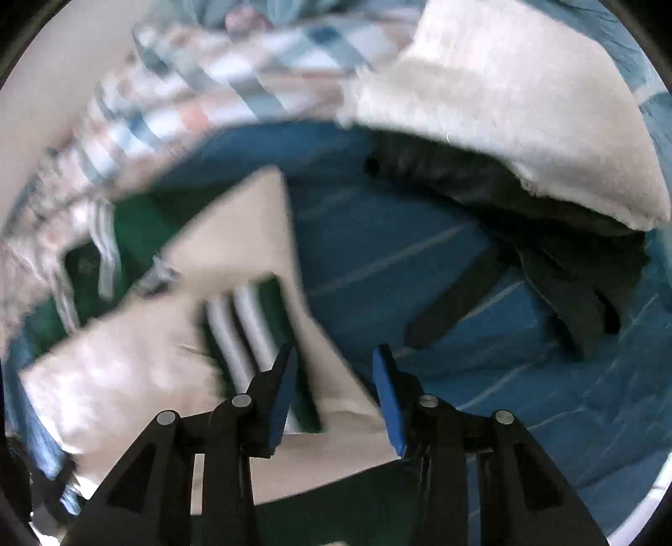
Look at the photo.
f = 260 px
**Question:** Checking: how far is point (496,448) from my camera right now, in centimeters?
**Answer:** Approx. 5 centimeters.

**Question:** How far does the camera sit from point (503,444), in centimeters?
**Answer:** Approx. 5 centimeters.

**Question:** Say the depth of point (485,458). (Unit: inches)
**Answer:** Approx. 2 inches.

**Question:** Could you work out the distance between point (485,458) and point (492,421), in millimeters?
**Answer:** Approx. 13 millimeters.

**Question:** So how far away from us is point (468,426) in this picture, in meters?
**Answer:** Approx. 0.07 meters.

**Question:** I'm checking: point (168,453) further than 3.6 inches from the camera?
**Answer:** No.

